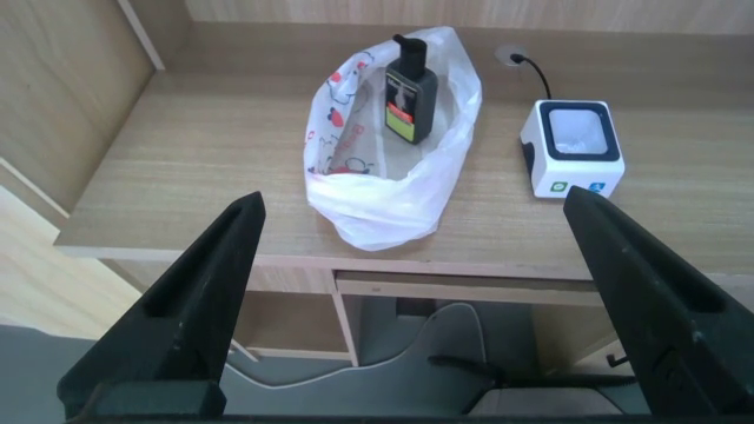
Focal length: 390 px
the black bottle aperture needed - 6.2 cm
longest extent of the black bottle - 13.2 cm
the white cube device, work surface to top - 6.7 cm
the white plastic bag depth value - 39.1 cm
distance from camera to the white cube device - 46.7 cm
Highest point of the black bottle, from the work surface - 13.2 cm
